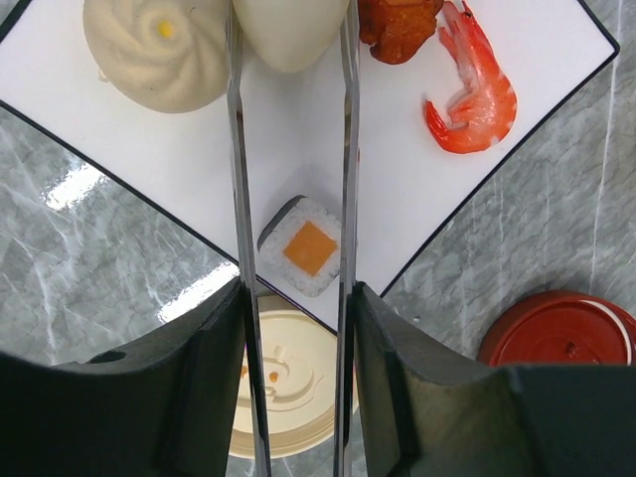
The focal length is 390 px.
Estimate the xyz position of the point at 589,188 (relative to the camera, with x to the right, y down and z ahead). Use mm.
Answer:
(182, -35, 257)

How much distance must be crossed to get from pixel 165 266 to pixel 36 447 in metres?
0.19

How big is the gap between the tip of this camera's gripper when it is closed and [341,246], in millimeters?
54

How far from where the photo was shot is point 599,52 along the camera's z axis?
0.646 feet

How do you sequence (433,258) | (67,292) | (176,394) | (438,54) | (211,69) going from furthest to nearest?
1. (433,258)
2. (67,292)
3. (438,54)
4. (211,69)
5. (176,394)

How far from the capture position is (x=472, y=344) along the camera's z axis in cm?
28.8

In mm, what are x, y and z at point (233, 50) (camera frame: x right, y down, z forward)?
(-34, -78, 159)

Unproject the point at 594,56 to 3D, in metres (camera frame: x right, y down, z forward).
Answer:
(0.143, -0.095, 0.198)

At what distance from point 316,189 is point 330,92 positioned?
1.93 inches

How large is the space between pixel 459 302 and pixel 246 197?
166mm

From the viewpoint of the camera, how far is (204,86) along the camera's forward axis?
158mm

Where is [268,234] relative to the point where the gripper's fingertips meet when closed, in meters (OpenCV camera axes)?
(-0.018, -0.021, 0.043)

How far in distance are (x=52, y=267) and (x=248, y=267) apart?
11.0cm

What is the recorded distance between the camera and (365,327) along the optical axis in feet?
0.33

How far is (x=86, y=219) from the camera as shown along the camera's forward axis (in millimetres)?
202

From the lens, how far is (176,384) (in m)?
0.07

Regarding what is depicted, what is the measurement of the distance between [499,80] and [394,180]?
0.234 feet

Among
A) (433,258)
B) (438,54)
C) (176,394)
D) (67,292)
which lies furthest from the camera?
(433,258)

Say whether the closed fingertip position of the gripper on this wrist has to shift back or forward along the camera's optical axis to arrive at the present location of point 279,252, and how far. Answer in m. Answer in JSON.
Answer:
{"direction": "forward", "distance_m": 0.041}

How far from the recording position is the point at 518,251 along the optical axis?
0.27 meters

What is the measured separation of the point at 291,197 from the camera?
20.7 centimetres

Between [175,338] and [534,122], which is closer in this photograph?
[175,338]

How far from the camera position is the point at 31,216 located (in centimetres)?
19.6

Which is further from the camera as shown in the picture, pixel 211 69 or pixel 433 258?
pixel 433 258

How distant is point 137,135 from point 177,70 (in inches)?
1.74

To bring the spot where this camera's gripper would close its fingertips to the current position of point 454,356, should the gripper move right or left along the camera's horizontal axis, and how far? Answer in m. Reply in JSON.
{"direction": "right", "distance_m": 0.034}

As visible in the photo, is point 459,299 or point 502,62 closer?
point 502,62
